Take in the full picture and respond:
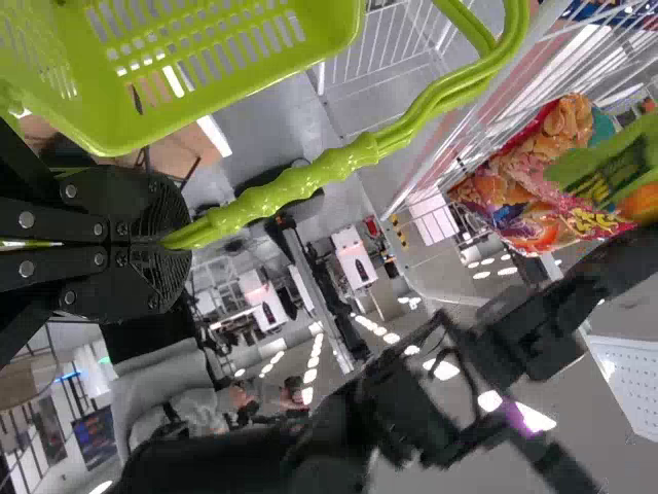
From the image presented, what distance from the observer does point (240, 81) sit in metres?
0.32

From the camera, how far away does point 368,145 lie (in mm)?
184

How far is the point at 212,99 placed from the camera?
31.6 centimetres

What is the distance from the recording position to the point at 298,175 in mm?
183

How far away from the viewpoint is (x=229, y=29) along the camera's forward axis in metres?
0.32

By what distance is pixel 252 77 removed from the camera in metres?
0.32

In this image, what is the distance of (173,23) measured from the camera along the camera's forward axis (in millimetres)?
309

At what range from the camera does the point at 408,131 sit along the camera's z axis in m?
0.19

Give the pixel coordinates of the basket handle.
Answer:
[307,183]
